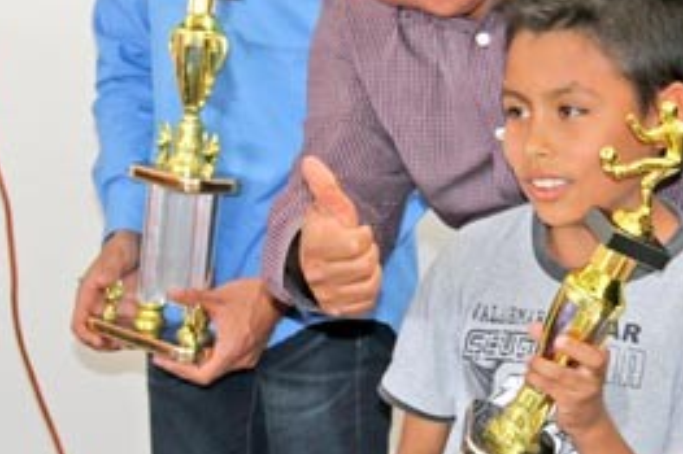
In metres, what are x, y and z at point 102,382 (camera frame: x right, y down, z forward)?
(-0.39, 0.25, 3.74)

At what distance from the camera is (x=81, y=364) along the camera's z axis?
3.72m

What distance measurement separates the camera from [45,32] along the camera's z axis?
360 centimetres

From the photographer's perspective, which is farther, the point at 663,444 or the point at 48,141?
the point at 48,141

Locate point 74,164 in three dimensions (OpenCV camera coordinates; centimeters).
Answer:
(-43, -10, 365)

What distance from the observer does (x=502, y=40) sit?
2022 mm

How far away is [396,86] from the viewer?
2.11 meters

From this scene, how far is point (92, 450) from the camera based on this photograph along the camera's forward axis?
148 inches

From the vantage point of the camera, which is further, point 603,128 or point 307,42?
point 307,42

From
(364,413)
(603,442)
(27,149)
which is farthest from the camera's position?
(27,149)

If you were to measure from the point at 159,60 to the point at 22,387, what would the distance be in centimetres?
117

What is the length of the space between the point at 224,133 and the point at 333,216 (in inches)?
22.1

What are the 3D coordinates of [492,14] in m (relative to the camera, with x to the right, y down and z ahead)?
(0.13, -0.19, 2.02)

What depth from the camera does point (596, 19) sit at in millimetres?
1898

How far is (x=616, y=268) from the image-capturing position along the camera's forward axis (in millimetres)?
1713

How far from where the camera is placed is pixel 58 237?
3.66 m

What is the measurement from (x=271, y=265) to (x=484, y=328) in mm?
279

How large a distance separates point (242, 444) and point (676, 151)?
1047 mm

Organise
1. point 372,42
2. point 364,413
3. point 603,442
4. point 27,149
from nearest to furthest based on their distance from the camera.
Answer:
point 603,442
point 372,42
point 364,413
point 27,149

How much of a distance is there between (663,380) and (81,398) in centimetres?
196

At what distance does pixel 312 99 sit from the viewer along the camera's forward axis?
7.22 feet

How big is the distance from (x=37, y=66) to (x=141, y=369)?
1.74ft

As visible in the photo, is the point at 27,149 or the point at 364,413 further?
the point at 27,149
